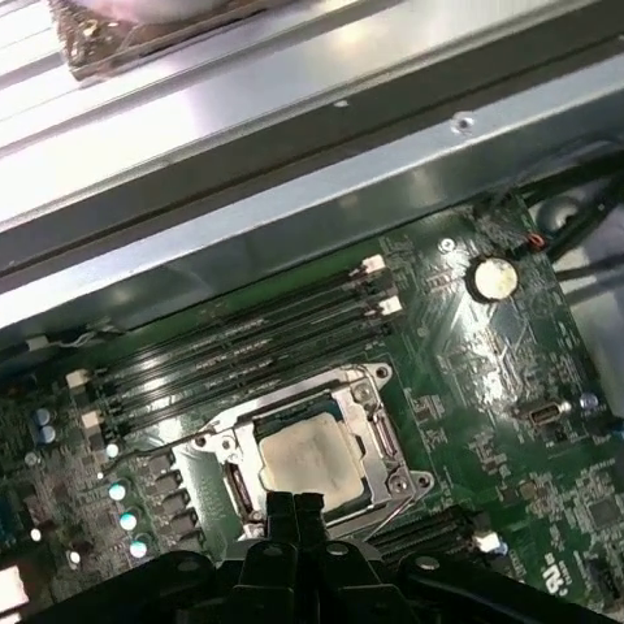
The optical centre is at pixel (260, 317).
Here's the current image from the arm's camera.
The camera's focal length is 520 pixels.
Input: With axes x forward, y left, z up, give the vector in centimeters that goes from the camera to the coin battery.
Output: (24.4, -11.0, 2.0)
